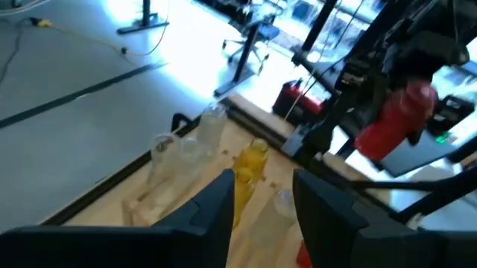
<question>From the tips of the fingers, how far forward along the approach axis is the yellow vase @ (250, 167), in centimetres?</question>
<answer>31.9 cm.</answer>
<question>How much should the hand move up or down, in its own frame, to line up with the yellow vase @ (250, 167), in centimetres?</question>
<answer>Down 16.0 cm.</answer>
